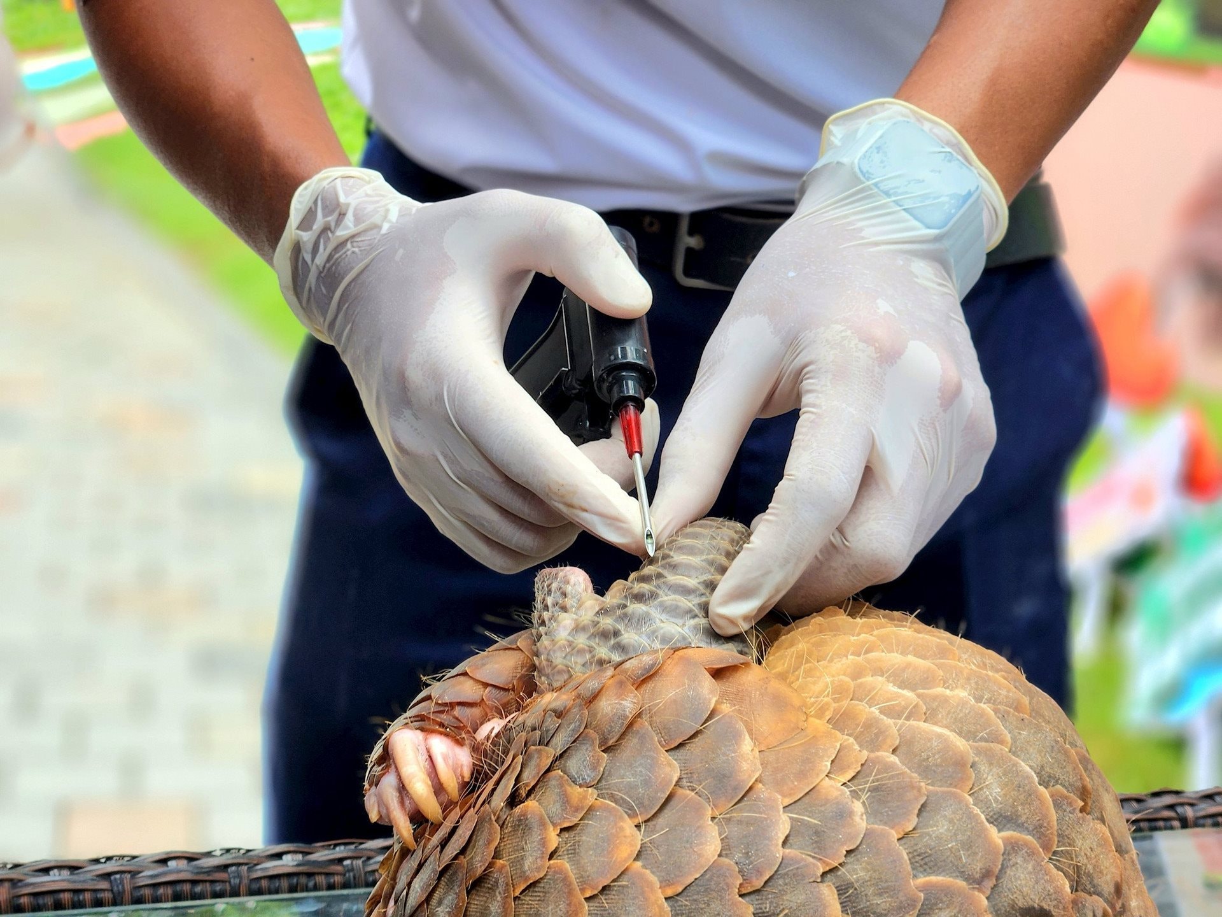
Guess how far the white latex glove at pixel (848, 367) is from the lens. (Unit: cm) Its depth is about 69.4 centimetres.
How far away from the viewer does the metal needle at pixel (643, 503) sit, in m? About 0.680 metres from the camera.
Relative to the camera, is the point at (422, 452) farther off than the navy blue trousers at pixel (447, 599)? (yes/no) No
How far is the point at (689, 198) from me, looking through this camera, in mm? 821 millimetres from the camera.
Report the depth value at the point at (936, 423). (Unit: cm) Somewhere near 70.5 centimetres.
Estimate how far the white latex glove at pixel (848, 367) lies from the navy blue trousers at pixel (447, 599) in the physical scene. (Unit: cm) Looks like 28.6 centimetres.
